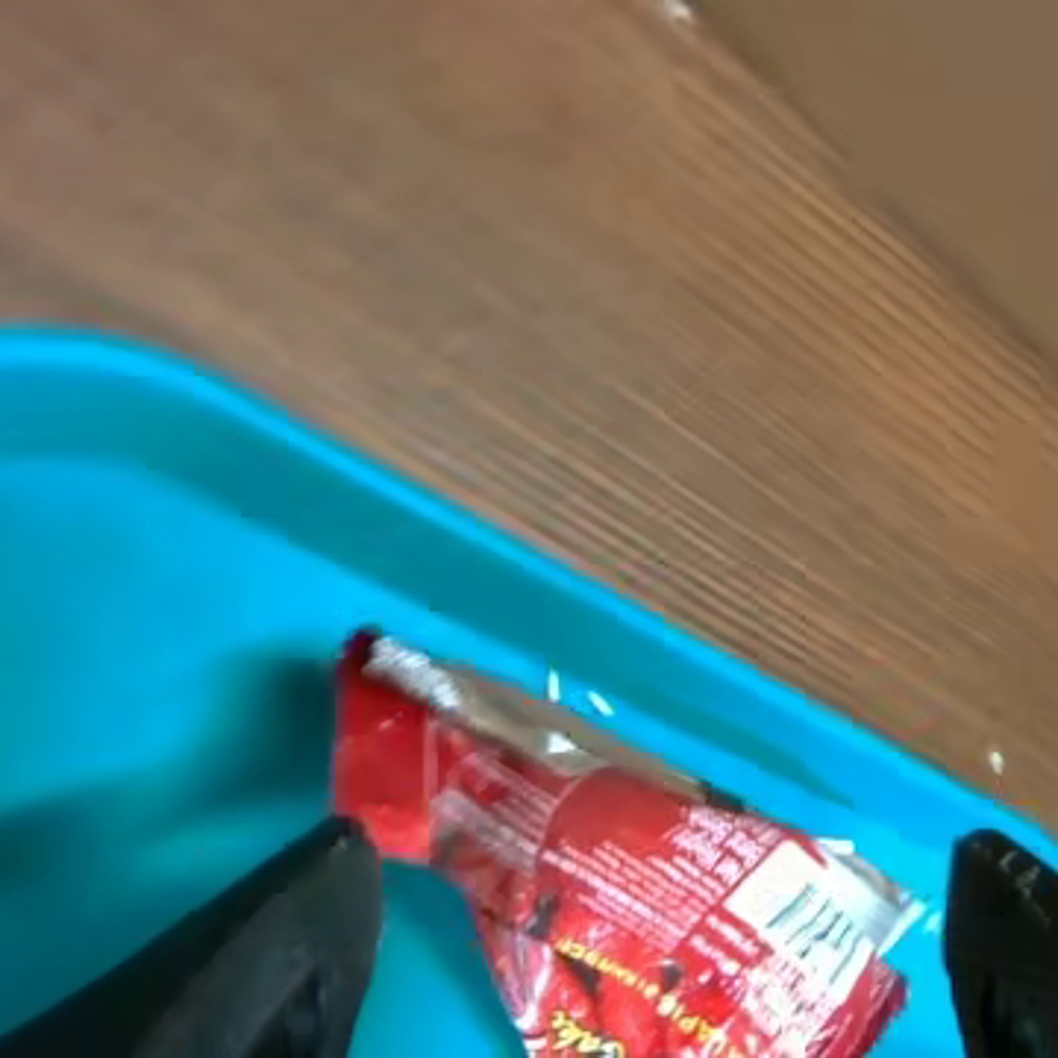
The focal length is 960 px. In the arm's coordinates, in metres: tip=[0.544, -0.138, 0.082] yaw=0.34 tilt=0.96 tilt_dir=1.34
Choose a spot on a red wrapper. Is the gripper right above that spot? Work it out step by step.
Red wrapper: pixel (686, 936)
Where the gripper would land: (442, 855)
Offset right in the image ~ 0.029 m
Offset up in the image ~ -0.010 m
Image right, in the arm's axes = (cos(yaw), sin(yaw)) = (cos(0.34), sin(0.34)) = (0.943, 0.333)
Image up, in the arm's axes = (-sin(yaw), cos(yaw)) = (-0.333, 0.943)
Move = offset right * image right + offset up * image up = 0.029 * (0.943, 0.333) + (-0.010) * (-0.333, 0.943) = (0.031, 0.000) m
Goal = tip + move = (0.544, -0.138) + (0.031, 0.000) = (0.575, -0.138) m
Distance to move = sqrt(0.031**2 + 0.000**2) = 0.031 m
Lined up (within 0.02 m)? 0.031 >= 0.02, so no
